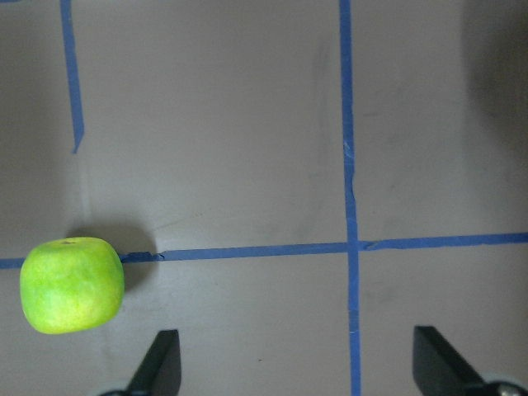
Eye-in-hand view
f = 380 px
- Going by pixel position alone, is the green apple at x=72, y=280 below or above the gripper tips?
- In the image, the green apple at x=72, y=280 is above the gripper tips.
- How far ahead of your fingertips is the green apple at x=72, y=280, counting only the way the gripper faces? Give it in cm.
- The green apple at x=72, y=280: 14 centimetres.
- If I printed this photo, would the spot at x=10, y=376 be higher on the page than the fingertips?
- No.
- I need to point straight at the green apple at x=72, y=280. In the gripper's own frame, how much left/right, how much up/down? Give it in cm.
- Shift 16 centimetres left and 2 centimetres down.
